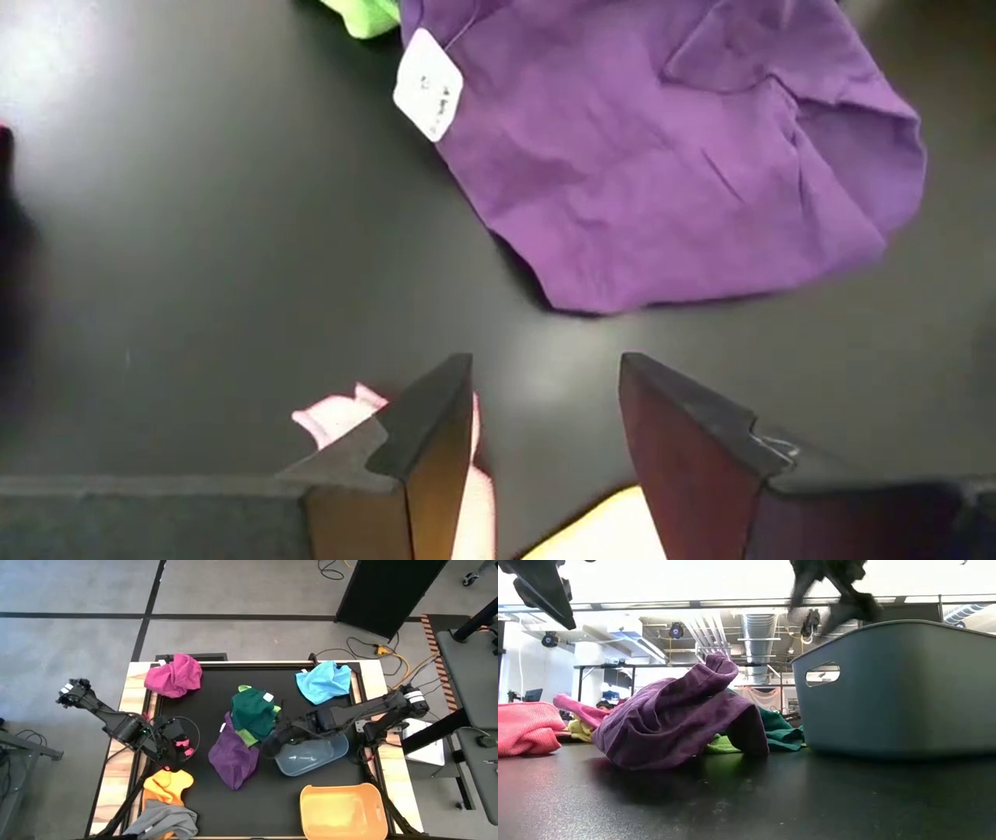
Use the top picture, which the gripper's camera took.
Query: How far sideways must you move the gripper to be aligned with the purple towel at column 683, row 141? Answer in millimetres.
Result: 75 millimetres to the right, approximately.
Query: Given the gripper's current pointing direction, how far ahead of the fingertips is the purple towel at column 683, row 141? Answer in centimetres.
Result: I'd say 14.9 centimetres.
